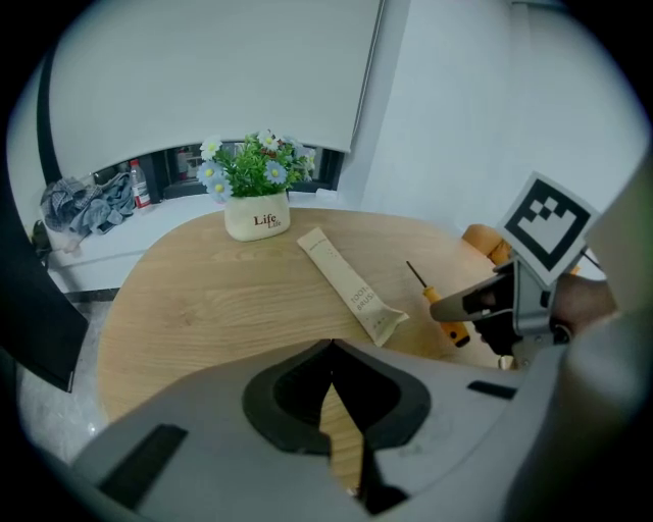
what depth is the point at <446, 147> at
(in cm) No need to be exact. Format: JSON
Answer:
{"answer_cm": 54}
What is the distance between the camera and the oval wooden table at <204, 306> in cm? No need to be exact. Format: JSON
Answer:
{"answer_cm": 14}
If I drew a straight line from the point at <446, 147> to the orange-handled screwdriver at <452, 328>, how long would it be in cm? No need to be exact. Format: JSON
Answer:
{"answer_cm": 87}
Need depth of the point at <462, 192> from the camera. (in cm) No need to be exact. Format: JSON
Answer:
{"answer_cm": 77}
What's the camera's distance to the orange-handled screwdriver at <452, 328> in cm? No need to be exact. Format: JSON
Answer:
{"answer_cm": 14}
